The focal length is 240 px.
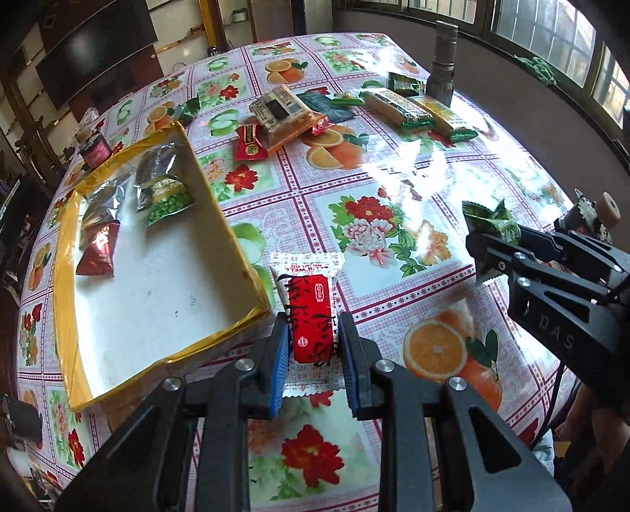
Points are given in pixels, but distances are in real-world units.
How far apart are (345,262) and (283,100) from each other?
0.698 ft

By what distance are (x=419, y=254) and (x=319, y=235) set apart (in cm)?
7.8

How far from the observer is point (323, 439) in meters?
0.114

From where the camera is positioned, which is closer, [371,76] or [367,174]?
[367,174]

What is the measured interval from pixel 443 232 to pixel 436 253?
2.3 centimetres

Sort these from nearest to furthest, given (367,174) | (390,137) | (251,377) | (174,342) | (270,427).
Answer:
(251,377)
(270,427)
(174,342)
(367,174)
(390,137)

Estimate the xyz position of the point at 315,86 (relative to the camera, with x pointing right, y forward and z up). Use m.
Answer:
(0.004, 0.317, 0.278)

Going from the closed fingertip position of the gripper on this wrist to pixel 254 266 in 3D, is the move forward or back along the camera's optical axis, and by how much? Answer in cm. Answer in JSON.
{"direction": "forward", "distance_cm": 4.3}

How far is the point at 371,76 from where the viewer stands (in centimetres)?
32.0

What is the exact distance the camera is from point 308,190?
0.209 m

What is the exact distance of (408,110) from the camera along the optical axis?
0.803 ft

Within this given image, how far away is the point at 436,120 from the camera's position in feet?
0.807

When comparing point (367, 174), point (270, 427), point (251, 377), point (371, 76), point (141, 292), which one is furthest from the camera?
point (371, 76)

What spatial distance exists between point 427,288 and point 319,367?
0.327 feet

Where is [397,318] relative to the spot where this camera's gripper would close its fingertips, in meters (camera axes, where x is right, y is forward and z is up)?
(0.056, 0.018, -0.004)

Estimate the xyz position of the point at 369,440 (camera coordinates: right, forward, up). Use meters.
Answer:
(0.033, 0.110, -0.106)

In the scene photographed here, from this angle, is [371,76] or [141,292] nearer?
[141,292]

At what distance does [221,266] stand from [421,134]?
0.267m

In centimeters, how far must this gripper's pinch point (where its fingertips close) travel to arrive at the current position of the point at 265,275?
5.7

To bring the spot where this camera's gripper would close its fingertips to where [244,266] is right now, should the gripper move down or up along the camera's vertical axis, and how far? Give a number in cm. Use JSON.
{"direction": "up", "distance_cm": 3.1}

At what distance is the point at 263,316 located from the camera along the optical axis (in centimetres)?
12.7

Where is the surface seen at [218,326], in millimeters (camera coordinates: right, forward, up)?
(-63, 150, -45)

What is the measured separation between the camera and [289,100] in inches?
9.31

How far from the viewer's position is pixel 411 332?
0.144m

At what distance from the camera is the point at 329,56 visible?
13.24 inches

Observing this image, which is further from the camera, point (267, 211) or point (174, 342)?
point (267, 211)

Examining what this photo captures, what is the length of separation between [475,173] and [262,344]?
0.268 metres
